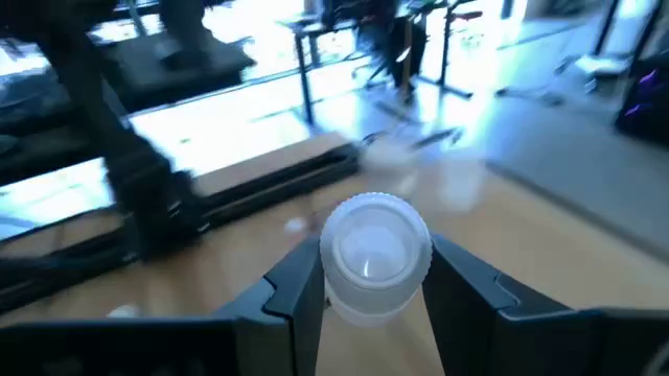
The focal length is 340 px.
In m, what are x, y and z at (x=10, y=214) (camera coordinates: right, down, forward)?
(-0.629, 0.049, 0.638)

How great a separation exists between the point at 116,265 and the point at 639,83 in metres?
2.895

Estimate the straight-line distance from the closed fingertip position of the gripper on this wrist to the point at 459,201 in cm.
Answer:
31.5

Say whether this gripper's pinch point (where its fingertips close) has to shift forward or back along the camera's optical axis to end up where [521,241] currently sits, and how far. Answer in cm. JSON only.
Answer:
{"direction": "forward", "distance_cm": 22.1}

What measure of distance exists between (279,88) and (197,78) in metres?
2.800

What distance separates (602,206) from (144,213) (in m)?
2.049

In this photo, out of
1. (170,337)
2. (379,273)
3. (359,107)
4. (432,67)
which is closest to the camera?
(170,337)

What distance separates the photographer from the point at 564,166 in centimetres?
202.1

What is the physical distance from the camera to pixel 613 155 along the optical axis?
2.082m

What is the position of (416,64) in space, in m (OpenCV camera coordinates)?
(0.690, -1.137, 3.074)

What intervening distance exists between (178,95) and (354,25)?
6.560ft

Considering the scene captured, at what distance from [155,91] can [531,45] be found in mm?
4310

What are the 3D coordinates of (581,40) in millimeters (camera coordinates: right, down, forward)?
(2763, -1708, 3840)

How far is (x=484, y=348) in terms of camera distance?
64mm

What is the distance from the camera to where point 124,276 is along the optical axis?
48.5 centimetres

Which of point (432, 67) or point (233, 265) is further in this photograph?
point (432, 67)

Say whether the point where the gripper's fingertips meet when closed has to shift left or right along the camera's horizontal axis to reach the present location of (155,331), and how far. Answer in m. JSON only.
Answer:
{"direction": "left", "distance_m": 0.030}

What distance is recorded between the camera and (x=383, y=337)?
0.385m

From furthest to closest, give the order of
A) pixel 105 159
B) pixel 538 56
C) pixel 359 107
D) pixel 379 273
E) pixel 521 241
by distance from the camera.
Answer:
1. pixel 538 56
2. pixel 359 107
3. pixel 105 159
4. pixel 521 241
5. pixel 379 273

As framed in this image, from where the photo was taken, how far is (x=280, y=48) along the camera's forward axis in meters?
3.521

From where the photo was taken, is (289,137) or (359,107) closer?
(289,137)

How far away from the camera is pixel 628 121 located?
224.0 cm

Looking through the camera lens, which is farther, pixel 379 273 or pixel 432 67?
pixel 432 67

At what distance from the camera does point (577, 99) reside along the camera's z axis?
9.004 ft

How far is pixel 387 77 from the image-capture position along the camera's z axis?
3.224 m

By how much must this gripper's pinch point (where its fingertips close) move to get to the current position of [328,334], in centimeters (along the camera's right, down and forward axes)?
(-2.5, 15.2, 28.4)

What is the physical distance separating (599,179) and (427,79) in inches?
71.95
